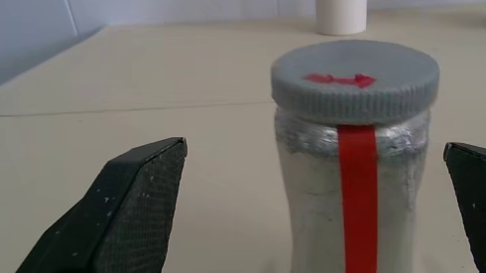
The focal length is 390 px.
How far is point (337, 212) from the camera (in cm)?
10.1
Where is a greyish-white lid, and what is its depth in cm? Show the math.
Location: (355, 81)
Endpoints: (272, 82), (437, 82)
Size in pixels = 437 - 272 = 165 px
Actual size ≈ 4.1 cm
Depth = focal length · actual size / size in pixels = 390 · 4.1 / 165 = 9.7 cm
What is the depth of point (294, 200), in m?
0.111
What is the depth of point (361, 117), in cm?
9.0
